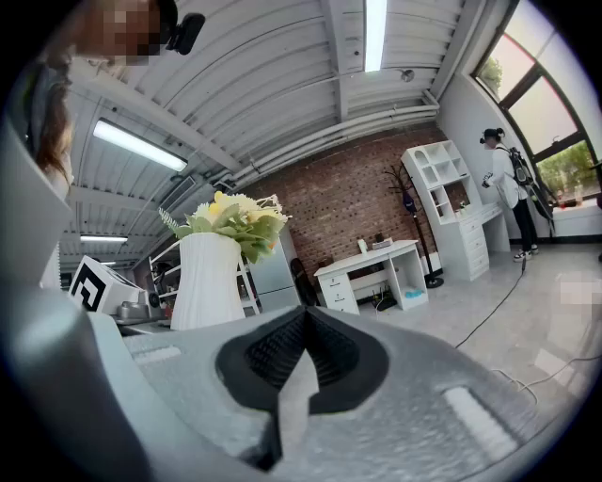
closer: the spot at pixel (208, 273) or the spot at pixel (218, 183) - The spot at pixel (208, 273)
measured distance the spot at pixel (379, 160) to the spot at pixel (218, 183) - 2.8 meters
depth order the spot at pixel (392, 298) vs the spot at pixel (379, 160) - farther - The spot at pixel (379, 160)
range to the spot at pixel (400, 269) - 1.8 meters
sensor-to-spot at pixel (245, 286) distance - 2.0 meters
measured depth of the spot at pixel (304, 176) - 2.3 meters
